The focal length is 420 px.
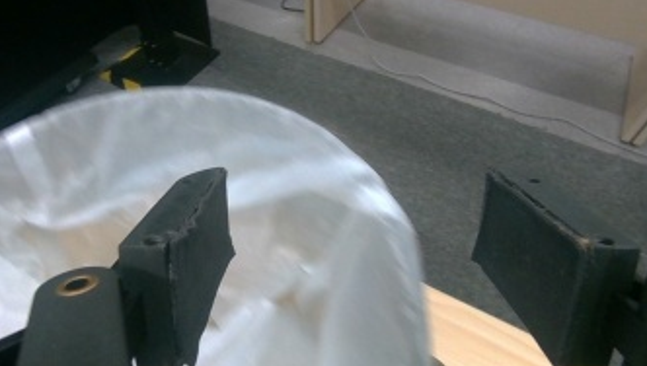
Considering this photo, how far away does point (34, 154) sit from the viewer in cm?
19.0

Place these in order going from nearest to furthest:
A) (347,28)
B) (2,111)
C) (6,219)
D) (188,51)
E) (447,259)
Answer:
(6,219) < (447,259) < (2,111) < (188,51) < (347,28)

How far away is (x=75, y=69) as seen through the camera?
1411mm

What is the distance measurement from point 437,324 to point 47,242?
31.8 centimetres

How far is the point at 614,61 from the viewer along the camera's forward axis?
1.671m

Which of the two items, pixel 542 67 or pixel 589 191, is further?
pixel 542 67

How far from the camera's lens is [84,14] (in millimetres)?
1330

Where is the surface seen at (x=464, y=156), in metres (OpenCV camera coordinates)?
(0.449, -0.084, 1.351)

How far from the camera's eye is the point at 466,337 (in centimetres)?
38.3

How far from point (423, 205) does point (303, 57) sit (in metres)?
0.788

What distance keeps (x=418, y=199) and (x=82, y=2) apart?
121.7cm

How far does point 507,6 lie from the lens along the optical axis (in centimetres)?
128.3

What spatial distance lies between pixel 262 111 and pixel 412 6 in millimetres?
1925

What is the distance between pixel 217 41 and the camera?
170.1 centimetres

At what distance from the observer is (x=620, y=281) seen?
69 mm

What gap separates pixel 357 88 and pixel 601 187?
0.836 meters

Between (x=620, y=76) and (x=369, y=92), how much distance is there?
977mm

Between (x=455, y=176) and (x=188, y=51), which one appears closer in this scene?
(x=455, y=176)

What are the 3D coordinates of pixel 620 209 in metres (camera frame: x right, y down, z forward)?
(0.857, 0.075, 1.234)

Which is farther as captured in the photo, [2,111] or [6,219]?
[2,111]

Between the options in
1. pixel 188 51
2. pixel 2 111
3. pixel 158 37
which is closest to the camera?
pixel 2 111

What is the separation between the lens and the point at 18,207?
19.1 centimetres

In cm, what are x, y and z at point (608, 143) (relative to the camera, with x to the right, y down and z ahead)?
(93.8, -13.2, 139.6)
